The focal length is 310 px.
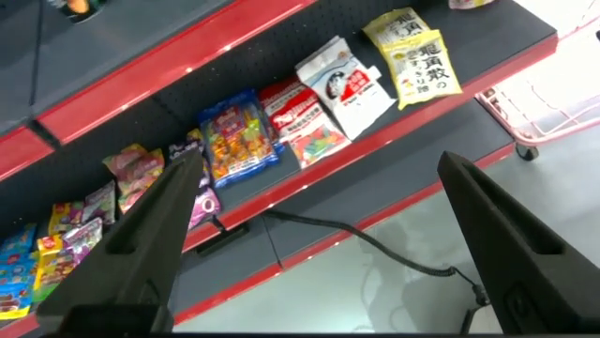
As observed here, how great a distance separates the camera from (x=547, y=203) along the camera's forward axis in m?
1.001

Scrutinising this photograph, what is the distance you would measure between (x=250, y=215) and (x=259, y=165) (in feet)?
0.405

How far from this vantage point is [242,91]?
83.2 centimetres

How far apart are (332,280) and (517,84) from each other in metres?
0.937

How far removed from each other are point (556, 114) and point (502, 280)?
1.247 metres

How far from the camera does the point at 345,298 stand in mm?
1043

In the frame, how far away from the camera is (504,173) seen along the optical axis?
1063mm

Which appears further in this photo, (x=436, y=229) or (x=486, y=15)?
(x=436, y=229)

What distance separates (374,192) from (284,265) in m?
0.391

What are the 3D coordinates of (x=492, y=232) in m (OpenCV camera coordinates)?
(0.057, 0.017, 0.091)

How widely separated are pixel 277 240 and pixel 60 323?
1031 millimetres

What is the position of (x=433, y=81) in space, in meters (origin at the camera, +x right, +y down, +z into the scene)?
(0.295, -0.207, 0.682)

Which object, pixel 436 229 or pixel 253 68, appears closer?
pixel 253 68

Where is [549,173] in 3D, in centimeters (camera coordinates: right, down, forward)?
(83.3, -0.8, 103.1)

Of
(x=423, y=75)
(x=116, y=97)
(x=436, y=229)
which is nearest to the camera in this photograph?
(x=116, y=97)

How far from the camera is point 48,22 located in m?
0.468

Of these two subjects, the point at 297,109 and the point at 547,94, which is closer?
the point at 297,109

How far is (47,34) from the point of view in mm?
450

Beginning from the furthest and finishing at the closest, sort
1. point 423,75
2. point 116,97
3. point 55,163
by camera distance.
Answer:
point 55,163 → point 423,75 → point 116,97

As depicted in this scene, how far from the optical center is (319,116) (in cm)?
71.1

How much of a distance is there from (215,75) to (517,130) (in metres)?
0.948

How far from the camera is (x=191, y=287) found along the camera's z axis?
1087 millimetres

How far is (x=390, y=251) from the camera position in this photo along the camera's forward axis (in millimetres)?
1050
